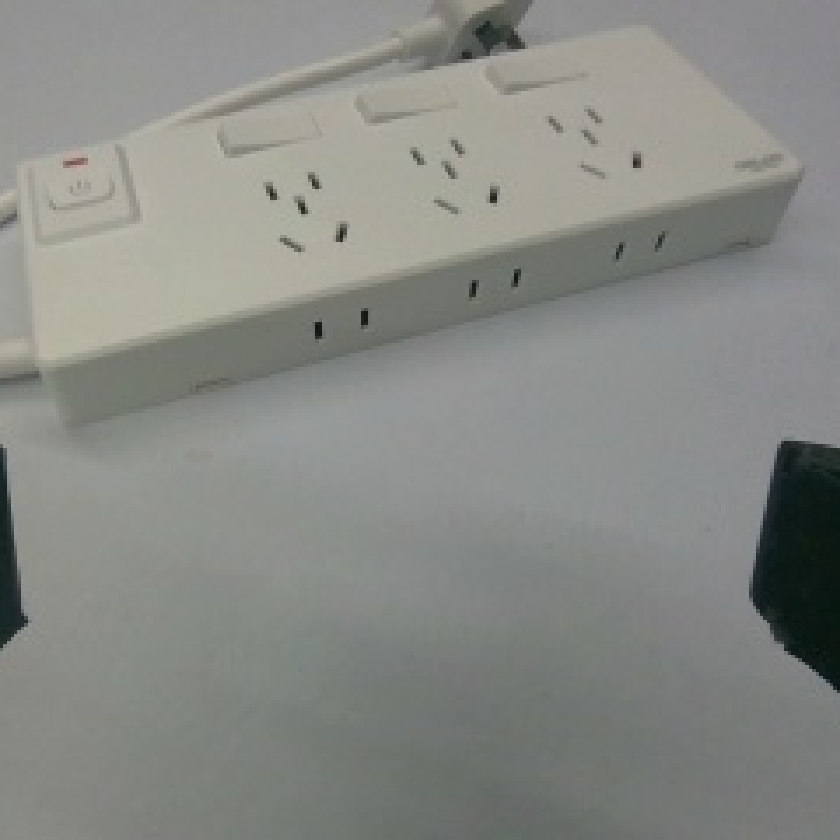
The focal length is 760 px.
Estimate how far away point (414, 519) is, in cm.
17.9
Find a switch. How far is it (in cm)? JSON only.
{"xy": [400, 99], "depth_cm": 23.5}
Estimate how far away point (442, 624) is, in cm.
16.4
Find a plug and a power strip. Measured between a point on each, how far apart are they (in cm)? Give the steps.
Plug: at (449, 43), depth ~ 26.6 cm
Power strip: at (257, 239), depth ~ 20.4 cm
Offset in the image plane ~ 10.5 cm
Depth offset = 26.6 - 20.4 = 6.2 cm
Total distance = sqrt(offset in the image plane**2 + depth offset**2) = sqrt(10.5**2 + 6.2**2) = 12.2 cm
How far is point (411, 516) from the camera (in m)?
0.180
